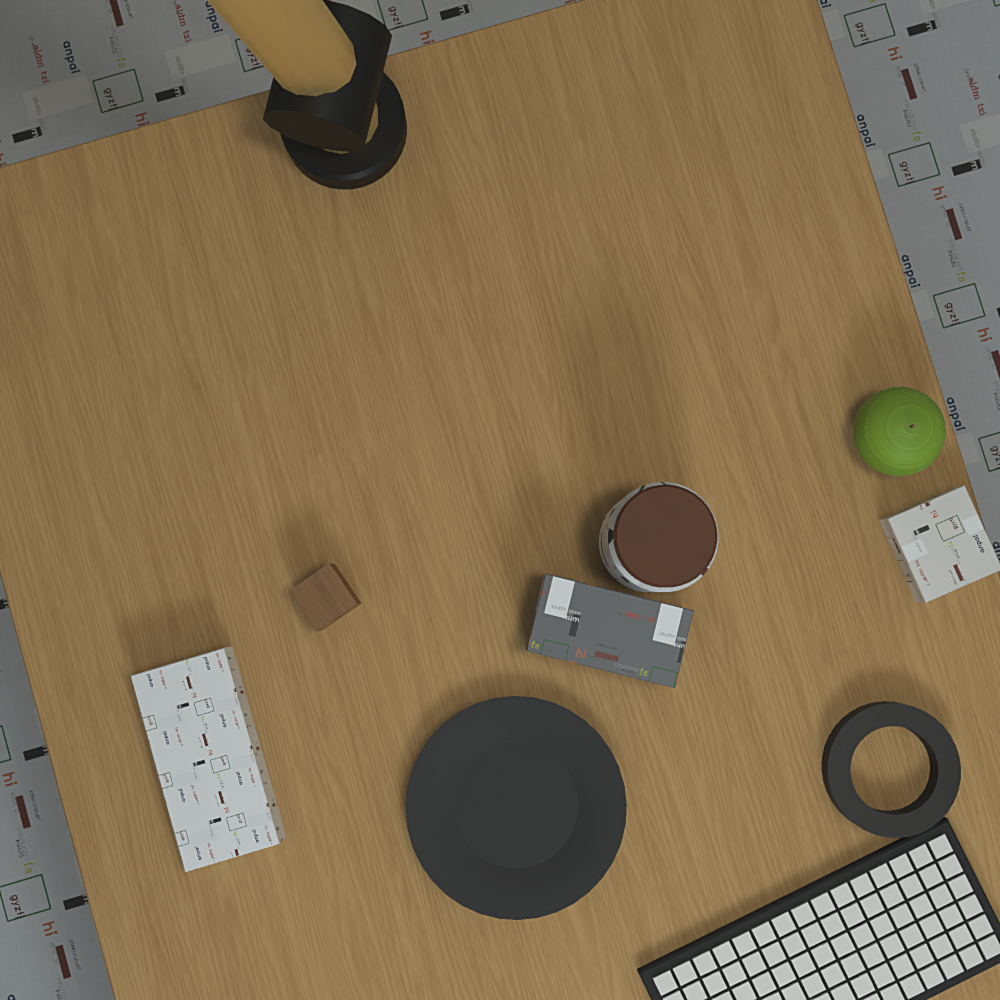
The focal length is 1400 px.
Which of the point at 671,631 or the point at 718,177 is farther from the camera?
the point at 718,177

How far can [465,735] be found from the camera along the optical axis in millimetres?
1226

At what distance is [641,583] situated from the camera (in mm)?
1127

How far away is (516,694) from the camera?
1.240 meters

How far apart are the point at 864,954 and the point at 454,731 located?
0.402 meters

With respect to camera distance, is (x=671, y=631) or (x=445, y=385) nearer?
(x=671, y=631)

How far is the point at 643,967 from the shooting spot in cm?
121.7

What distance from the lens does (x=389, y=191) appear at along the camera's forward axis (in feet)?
4.168

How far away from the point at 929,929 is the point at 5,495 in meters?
0.897

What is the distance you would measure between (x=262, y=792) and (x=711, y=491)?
1.549ft

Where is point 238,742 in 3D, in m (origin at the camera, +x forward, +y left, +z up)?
(1.200, 0.224, -0.208)

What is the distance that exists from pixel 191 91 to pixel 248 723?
1.354 metres

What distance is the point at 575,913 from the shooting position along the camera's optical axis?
122.8cm

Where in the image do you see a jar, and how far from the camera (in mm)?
(659,538), 1113 mm

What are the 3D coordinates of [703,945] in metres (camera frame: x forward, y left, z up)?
(1.212, -0.176, -0.385)

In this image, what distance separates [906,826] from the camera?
3.963 ft

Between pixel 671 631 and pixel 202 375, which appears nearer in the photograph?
pixel 671 631

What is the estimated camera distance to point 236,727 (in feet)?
3.939
